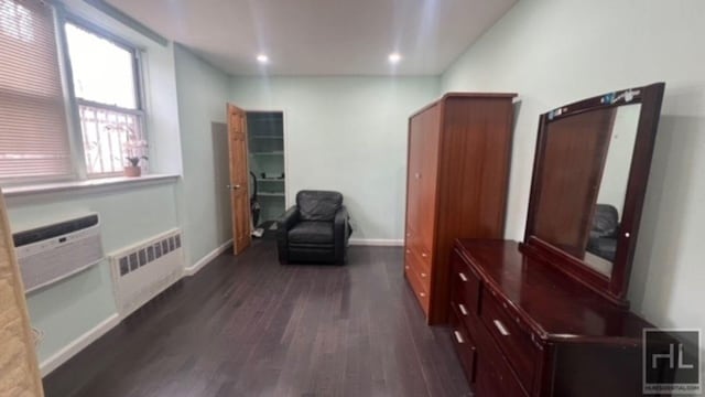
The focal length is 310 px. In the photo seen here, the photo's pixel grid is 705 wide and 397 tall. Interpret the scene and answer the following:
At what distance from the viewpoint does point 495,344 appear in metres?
1.49

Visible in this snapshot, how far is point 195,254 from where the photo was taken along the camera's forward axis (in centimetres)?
368

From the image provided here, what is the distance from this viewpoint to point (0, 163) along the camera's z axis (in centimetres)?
193

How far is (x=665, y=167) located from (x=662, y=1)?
66 cm

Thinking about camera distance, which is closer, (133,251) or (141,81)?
(133,251)

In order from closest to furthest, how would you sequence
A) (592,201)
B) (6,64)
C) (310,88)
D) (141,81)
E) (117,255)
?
(592,201) < (6,64) < (117,255) < (141,81) < (310,88)

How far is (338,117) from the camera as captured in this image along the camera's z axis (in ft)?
14.9

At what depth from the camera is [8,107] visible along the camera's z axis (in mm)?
1959

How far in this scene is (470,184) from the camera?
2.33m

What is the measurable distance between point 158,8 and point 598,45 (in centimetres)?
299

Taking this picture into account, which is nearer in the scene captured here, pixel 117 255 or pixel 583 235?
pixel 583 235

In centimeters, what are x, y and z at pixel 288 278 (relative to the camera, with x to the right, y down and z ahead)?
(-73, 91, 351)

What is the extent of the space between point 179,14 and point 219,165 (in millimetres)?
2127

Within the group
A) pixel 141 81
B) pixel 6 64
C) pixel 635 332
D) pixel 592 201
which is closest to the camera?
pixel 635 332

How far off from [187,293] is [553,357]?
313 cm

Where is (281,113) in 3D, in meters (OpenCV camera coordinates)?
(-1.09, -1.31, 4.73)

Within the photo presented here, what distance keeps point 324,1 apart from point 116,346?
2952 mm

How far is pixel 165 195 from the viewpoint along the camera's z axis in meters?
3.21

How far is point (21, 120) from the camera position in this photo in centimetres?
204

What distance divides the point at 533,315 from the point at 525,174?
1266 millimetres

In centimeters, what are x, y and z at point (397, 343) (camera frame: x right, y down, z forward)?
(34, 110, 235)

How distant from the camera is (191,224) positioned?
141 inches

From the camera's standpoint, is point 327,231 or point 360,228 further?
point 360,228
